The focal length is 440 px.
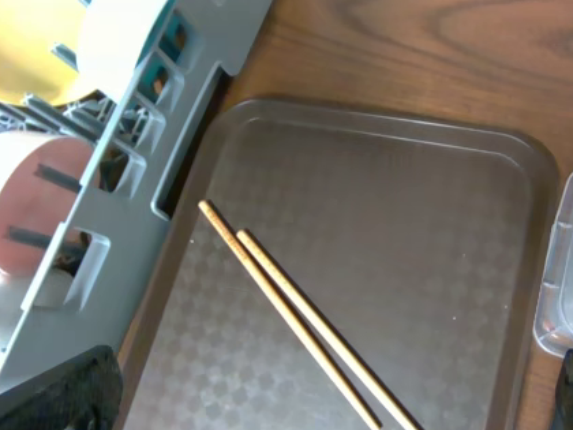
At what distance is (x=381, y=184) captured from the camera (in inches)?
14.01

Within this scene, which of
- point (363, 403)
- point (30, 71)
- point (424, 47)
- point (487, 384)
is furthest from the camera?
point (30, 71)

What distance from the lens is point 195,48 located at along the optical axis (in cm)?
38.8

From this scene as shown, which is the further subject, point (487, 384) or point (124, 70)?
point (124, 70)

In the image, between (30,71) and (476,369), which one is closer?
(476,369)

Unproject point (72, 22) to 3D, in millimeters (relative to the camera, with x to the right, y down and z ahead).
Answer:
(-198, -181, 440)

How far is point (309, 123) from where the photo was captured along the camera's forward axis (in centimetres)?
39.4

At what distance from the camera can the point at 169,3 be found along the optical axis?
13.70 inches

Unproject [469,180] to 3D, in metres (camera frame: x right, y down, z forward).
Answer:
(0.143, -0.027, 0.331)

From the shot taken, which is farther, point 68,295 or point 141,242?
point 141,242

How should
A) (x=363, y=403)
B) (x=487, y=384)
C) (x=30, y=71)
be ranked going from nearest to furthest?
(x=487, y=384)
(x=363, y=403)
(x=30, y=71)

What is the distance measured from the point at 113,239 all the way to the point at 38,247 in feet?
0.173

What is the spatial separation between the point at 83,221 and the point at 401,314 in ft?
0.788

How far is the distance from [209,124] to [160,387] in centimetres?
23.4

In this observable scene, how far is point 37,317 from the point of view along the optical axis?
0.319 m

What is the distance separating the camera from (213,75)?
410 millimetres

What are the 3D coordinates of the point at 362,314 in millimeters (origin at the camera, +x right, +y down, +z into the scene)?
(58, 76, 331)

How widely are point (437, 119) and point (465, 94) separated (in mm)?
32

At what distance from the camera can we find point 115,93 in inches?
14.41

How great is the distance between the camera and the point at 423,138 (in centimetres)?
35.3

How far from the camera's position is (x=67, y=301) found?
0.340m

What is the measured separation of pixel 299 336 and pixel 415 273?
0.102 m

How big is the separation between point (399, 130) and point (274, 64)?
0.144m
